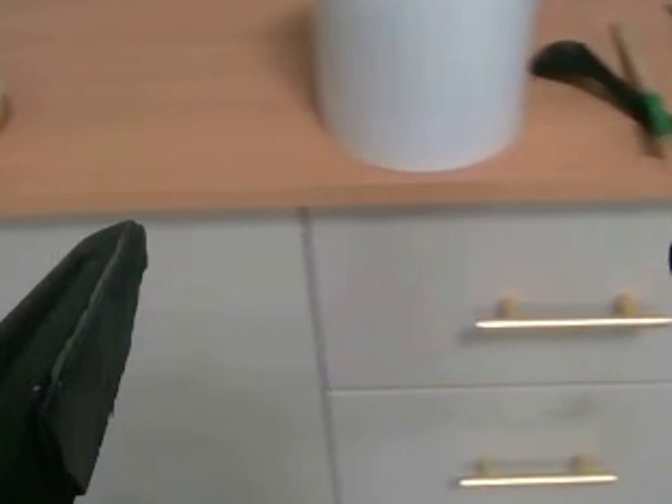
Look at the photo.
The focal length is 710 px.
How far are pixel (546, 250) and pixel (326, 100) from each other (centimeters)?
19.7 cm
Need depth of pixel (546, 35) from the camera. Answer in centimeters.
61.2 cm
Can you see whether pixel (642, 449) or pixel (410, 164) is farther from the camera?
Pixel (642, 449)
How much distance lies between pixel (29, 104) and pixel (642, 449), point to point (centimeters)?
64.8 cm
